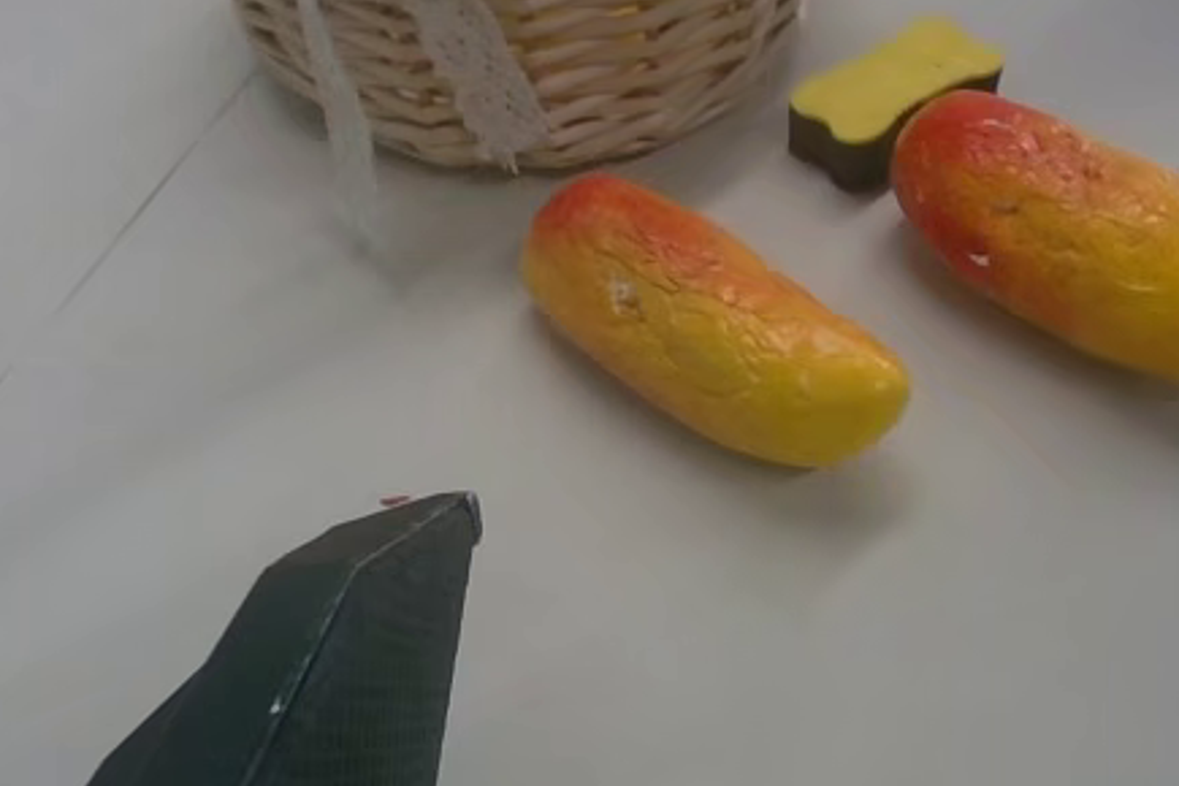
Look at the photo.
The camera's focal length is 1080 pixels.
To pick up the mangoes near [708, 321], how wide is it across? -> Approximately 4.2 centimeters.
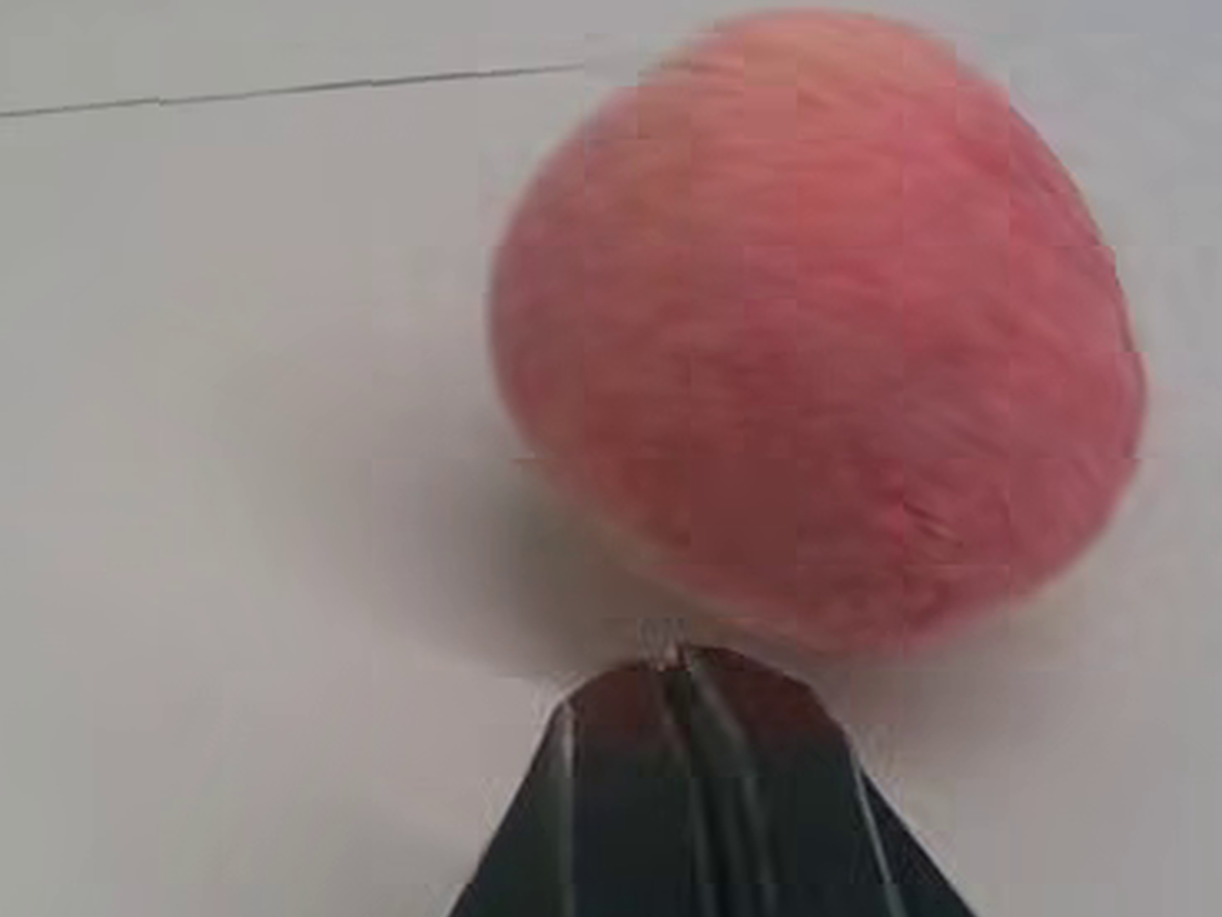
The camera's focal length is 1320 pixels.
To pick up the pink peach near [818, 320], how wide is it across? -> Approximately 5.6 centimeters.
